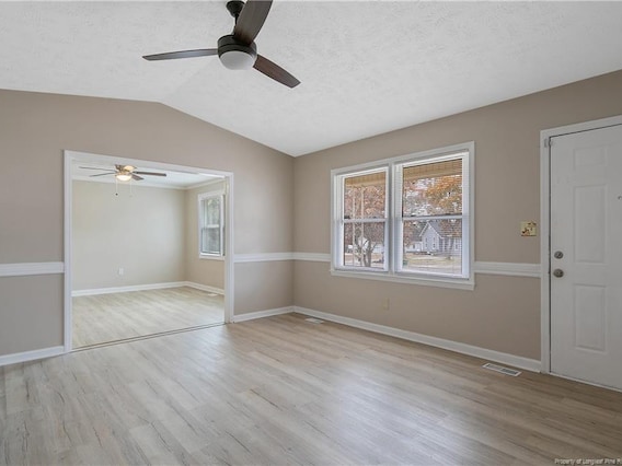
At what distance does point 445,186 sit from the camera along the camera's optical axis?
3963 mm

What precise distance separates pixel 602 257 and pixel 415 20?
242cm

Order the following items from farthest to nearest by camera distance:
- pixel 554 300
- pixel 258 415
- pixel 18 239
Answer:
pixel 18 239, pixel 554 300, pixel 258 415

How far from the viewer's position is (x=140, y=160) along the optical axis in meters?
4.35

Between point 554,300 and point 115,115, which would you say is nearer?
point 554,300

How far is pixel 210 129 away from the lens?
4.98 m

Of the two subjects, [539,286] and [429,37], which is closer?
[429,37]

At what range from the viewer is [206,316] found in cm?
554

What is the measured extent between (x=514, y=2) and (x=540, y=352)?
2832mm

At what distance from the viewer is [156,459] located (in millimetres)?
2015

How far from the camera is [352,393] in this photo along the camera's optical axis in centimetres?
283

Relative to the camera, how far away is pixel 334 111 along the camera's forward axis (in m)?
4.11

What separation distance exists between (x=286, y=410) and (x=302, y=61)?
9.57ft

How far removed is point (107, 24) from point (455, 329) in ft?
13.7

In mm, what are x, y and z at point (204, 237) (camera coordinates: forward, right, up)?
(8189, -2424, -111)

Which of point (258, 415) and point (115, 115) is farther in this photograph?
point (115, 115)

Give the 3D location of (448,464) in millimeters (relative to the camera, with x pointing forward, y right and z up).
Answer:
(1934, 755, -1271)

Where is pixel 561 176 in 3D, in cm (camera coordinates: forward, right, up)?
(307, 220, 50)

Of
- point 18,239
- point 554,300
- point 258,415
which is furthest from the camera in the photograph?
point 18,239

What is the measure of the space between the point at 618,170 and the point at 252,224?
14.0 ft

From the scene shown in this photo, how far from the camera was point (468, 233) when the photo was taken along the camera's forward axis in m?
3.71

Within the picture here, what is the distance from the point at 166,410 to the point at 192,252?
6267 mm

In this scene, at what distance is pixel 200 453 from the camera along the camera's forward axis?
207cm
